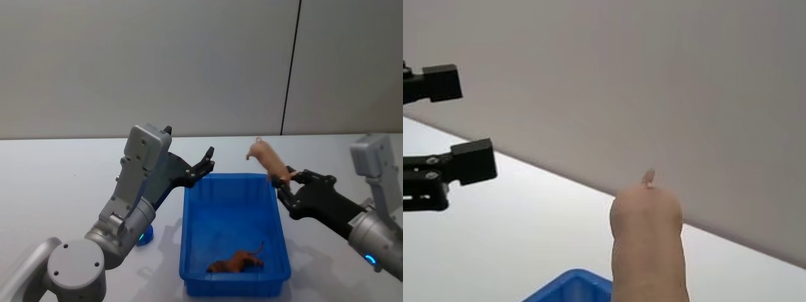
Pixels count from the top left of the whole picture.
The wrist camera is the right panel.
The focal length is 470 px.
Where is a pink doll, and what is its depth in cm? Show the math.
Location: (647, 256)
Opposite edges: (611, 301), (687, 293)
Size in the image = √((687 - 611)² + (301 - 293)²) = 76 px
True size ≈ 2.7 cm
Depth = focal length × true size / size in the image = 470 × 2.7 / 76 = 16.7 cm
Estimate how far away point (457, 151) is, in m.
0.214
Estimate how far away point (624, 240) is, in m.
0.168
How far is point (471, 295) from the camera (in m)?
0.473
